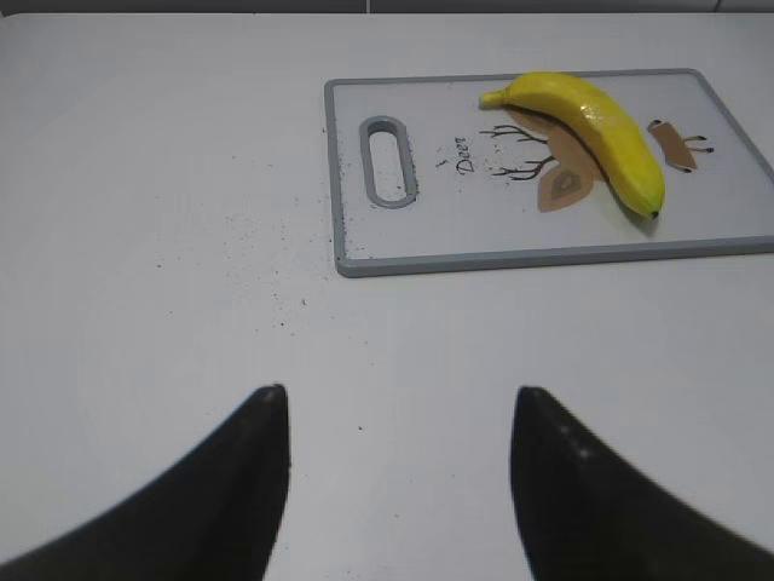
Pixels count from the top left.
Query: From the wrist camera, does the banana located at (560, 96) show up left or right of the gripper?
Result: right
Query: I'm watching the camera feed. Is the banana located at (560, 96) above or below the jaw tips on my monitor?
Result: above
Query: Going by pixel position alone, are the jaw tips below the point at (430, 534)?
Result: no
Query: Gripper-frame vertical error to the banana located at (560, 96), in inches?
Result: up 1.5 inches
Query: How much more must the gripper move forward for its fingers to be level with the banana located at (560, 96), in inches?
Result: 16.2 inches
